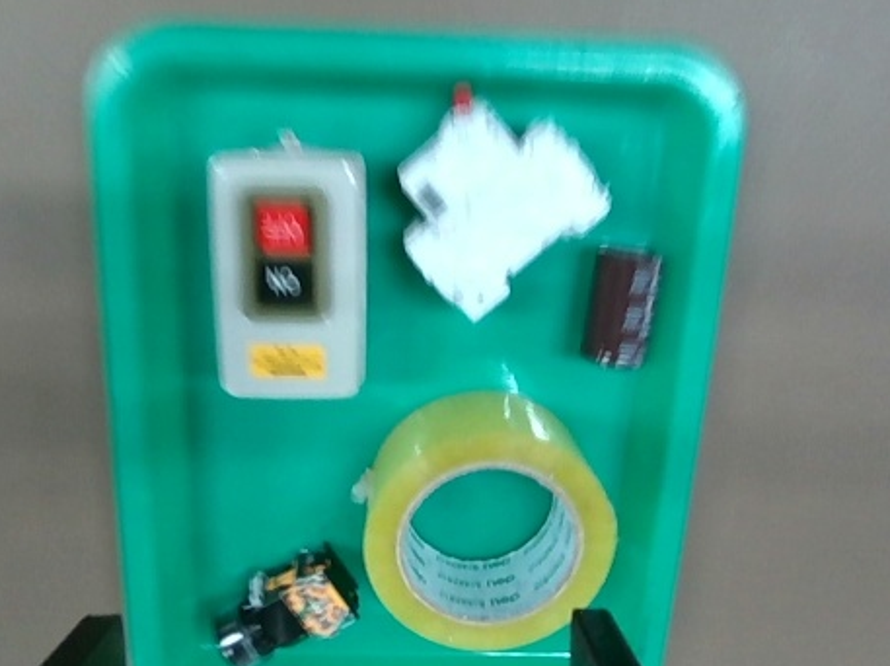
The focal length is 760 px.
Q1. Ignore everything else; how wide is the tape near (507, 600)? Answer in inches.
A1. 4.2 inches

